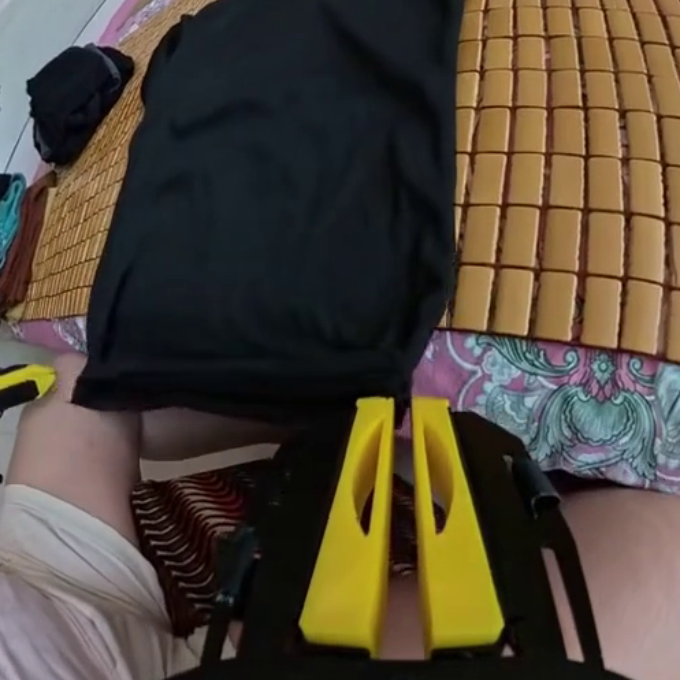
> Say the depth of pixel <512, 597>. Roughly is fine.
5 centimetres from the camera.
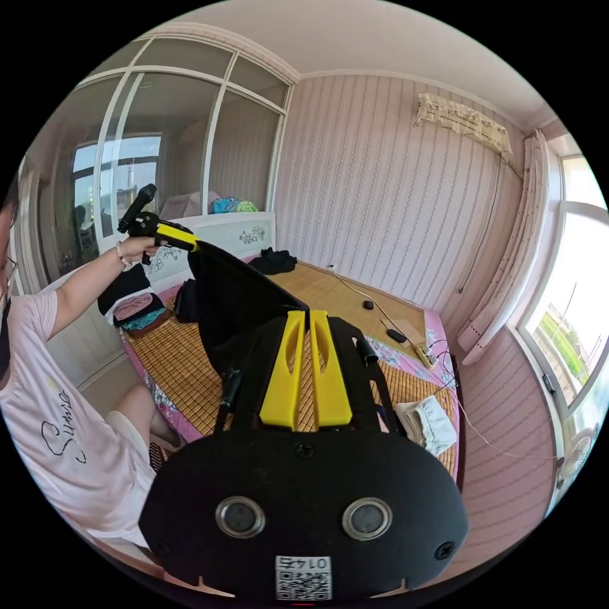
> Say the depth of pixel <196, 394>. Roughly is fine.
66 centimetres from the camera.
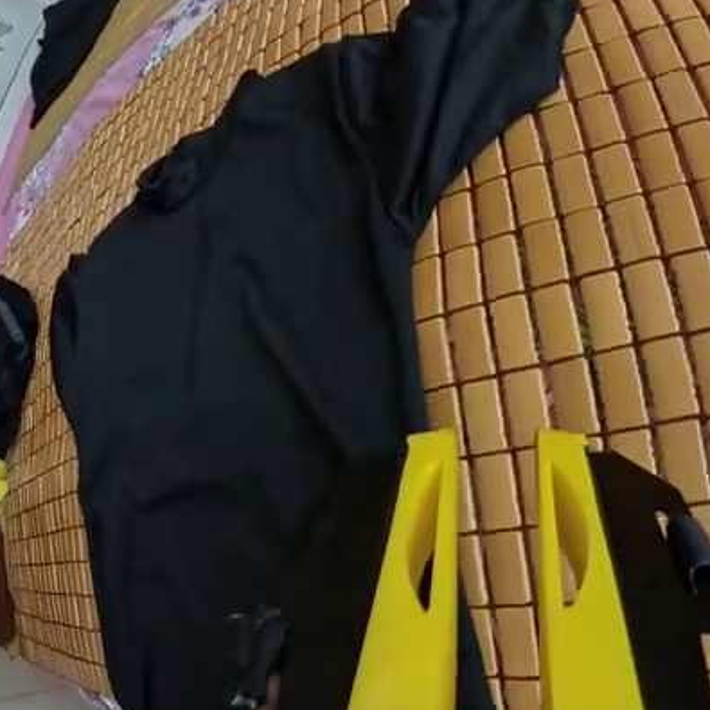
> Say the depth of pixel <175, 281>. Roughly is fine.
47 centimetres from the camera.
